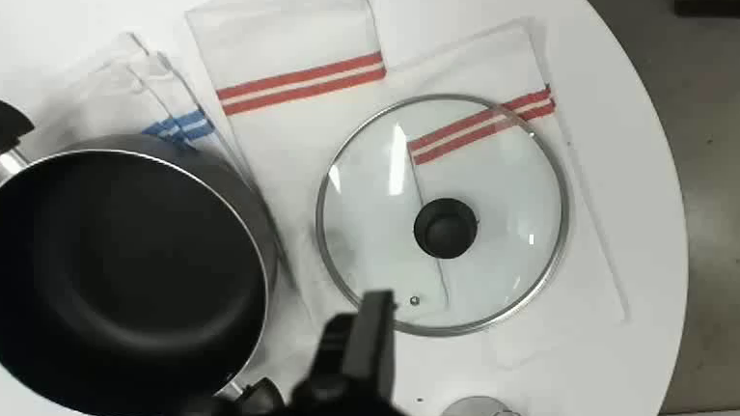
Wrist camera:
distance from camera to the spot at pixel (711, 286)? I'd estimate 151.0 centimetres.
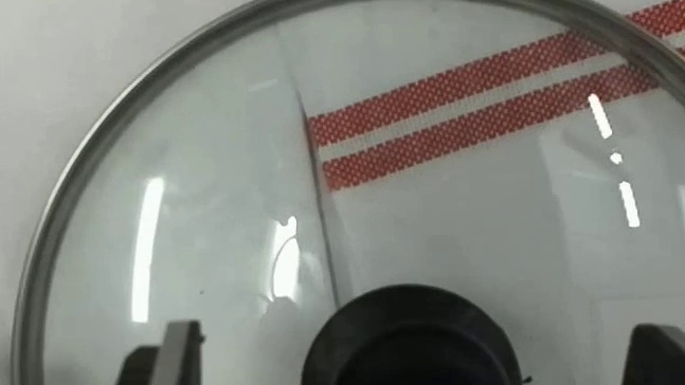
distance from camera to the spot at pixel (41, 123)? I'd estimate 24.8 centimetres.
